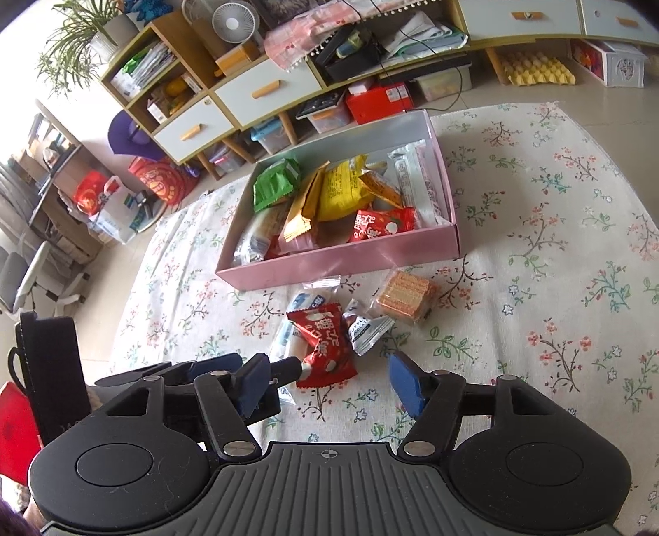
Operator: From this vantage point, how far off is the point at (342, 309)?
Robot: 28.6 cm
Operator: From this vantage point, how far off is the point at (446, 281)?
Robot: 25.4 cm
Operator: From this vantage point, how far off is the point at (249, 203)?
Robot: 39.4 cm
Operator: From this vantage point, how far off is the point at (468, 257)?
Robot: 25.4 cm
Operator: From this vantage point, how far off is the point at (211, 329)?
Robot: 35.1 cm
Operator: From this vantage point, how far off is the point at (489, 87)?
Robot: 85.2 cm
